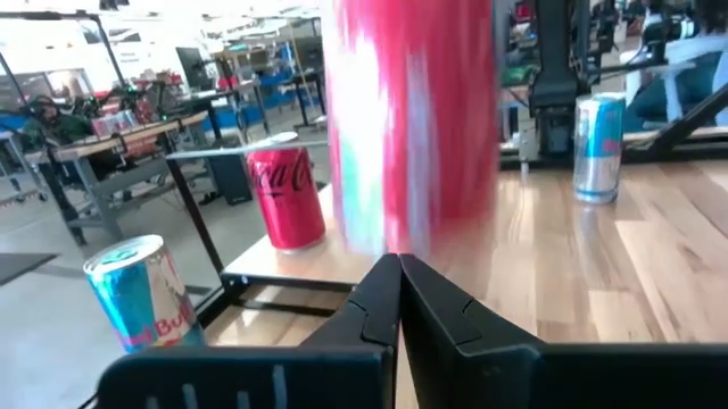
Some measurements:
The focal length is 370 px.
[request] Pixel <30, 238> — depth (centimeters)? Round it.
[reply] 347 centimeters
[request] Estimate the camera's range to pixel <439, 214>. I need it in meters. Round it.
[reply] 0.13 meters
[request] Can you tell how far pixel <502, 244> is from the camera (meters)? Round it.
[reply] 0.44 meters
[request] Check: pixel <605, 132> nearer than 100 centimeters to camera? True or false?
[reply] true
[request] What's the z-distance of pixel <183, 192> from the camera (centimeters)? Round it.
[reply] 36 centimeters
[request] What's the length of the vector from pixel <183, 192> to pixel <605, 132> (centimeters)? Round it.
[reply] 48 centimeters
